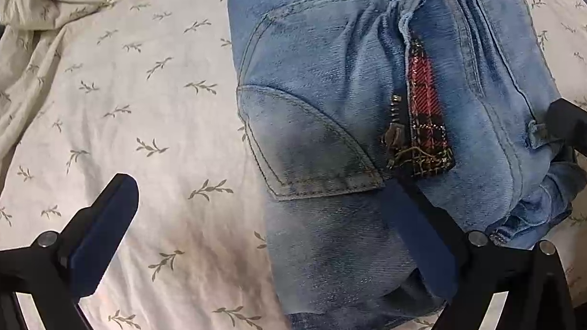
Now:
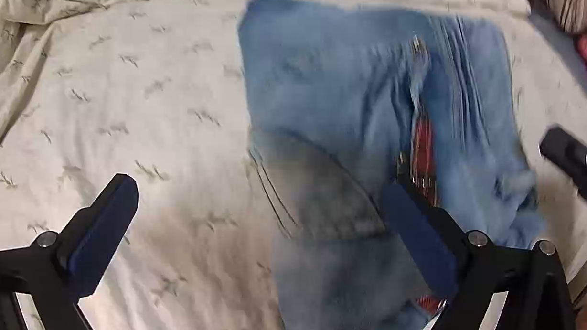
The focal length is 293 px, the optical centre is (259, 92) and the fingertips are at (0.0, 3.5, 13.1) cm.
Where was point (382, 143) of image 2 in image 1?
[371, 84]
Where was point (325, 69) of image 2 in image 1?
[308, 18]
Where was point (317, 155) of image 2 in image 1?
[299, 106]
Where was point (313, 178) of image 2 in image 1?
[296, 130]
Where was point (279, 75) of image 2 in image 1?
[261, 31]
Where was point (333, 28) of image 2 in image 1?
out of view
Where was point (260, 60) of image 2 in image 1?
[244, 21]
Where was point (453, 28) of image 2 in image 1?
out of view
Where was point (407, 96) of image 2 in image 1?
[397, 33]
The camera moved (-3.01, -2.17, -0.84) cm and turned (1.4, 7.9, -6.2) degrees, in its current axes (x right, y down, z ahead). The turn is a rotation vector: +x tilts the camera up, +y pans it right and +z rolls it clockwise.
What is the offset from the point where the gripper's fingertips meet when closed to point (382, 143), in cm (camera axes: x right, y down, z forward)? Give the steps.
In image 1: (371, 84)
Lens distortion: too large to triangulate
Estimated depth ~ 13.8 cm
Right of the camera ~ 6.3 cm
Down from the camera ~ 2.6 cm
From the fingertips = (right, down, depth) - fingertips = (6.3, 2.6, 13.8) - (0.0, 3.5, 13.1) = (6.3, -0.9, 0.7) cm
Between the fingers? no
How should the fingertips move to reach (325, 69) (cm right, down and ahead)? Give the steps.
In image 1: (308, 18)
Lens distortion: small
With the camera's turn undone = (308, 18) rotated by (-1.4, -7.9, 6.2) degrees = (274, 30)
Shift in x = 274 - 325 = -51 px
Pixels from centre = 274 - 259 = 15 px
Depth = (focal length * move right - pixels from centre * move ahead) / shift = (293 * (-3.01) - 15 * (-0.84)) / (-51) = (-881.93 - (-12.6)) / (-51) = -869.33 / (-51) = 17.0 cm
Right of the camera ~ 4.0 cm
Down from the camera ~ -1.3 cm
From the fingertips = (right, down, depth) - fingertips = (4.0, -1.3, 17.0) - (0.0, 3.5, 13.1) = (4.0, -4.8, 3.9) cm
Between the fingers? no
